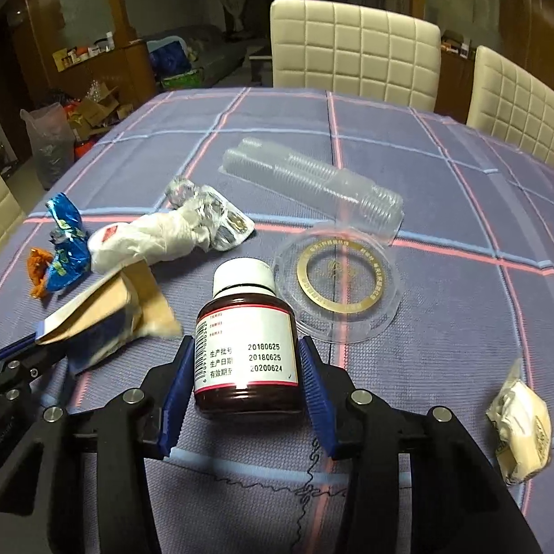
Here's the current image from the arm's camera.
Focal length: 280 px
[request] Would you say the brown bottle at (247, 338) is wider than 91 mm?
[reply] no
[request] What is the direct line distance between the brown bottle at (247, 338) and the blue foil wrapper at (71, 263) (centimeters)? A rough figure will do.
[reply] 17
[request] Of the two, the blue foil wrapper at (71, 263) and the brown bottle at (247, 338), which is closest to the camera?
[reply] brown bottle
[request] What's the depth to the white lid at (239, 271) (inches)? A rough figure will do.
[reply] 5
